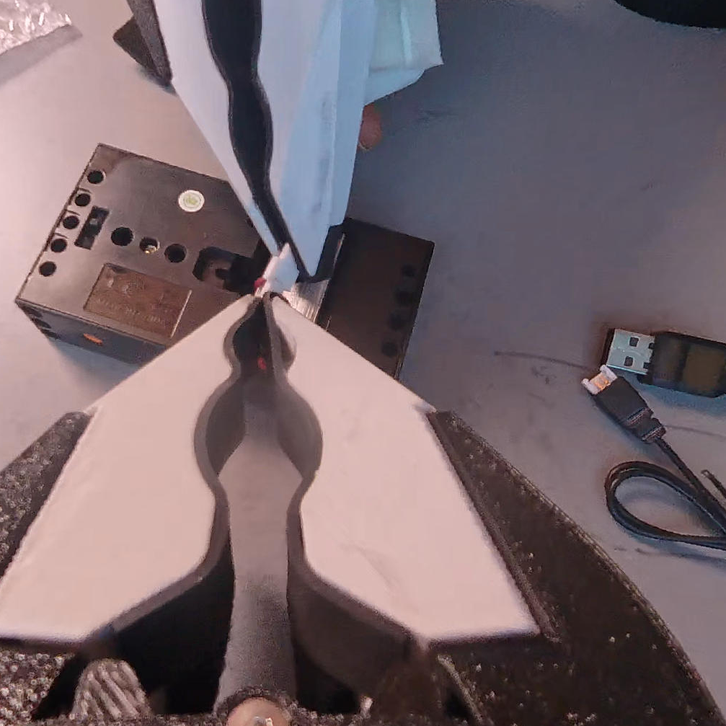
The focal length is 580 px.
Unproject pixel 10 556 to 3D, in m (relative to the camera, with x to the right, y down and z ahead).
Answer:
(-0.045, 0.024, 0.066)

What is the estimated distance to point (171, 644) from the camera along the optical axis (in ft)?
0.215

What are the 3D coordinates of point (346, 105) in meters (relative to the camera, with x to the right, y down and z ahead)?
(-0.006, -0.058, 0.133)

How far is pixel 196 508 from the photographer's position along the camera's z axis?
0.077 metres

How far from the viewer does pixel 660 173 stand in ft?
0.745

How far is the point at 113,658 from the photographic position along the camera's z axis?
59 millimetres

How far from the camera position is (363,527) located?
0.256 feet

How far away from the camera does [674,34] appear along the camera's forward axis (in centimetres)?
25.2

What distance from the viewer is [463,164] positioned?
21.4 cm

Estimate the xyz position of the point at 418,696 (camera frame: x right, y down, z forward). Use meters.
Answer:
(0.005, 0.033, 0.060)

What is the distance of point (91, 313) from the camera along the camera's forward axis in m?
0.148

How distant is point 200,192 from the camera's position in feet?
0.543
